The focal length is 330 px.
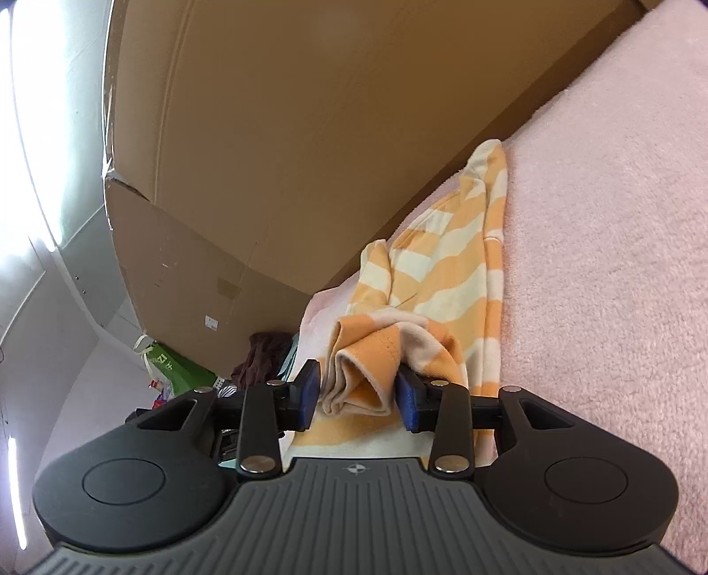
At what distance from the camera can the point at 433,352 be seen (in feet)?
0.405

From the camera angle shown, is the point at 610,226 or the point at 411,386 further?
the point at 610,226

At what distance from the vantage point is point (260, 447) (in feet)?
0.204

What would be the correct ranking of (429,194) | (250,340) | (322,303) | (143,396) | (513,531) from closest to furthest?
(513,531) < (429,194) < (322,303) < (250,340) < (143,396)

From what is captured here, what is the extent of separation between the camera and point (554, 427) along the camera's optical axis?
2.65 inches

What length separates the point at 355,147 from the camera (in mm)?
357

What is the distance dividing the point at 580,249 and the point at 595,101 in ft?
0.476

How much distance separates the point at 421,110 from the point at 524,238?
181 mm

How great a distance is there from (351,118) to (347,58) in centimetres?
7.2

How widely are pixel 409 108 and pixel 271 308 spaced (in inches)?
21.76

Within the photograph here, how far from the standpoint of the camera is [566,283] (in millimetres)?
155

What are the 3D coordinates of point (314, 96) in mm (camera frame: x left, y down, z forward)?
(47, -204, 310)

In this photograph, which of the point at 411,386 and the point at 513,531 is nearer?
the point at 513,531

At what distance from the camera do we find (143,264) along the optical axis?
2.371ft

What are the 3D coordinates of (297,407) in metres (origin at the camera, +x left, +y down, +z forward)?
(0.018, 0.035, 0.092)

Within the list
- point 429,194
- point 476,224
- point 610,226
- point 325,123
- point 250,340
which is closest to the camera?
point 610,226

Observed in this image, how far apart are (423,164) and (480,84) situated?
4.75 inches

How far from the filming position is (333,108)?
1.046 ft

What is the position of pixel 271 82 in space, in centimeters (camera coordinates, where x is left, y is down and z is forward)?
(9.5, -22.4, 30.2)

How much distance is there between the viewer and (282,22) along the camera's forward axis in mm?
241

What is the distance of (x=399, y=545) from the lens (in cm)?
3.8

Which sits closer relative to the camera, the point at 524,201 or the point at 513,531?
the point at 513,531

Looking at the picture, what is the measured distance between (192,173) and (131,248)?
1.306 ft
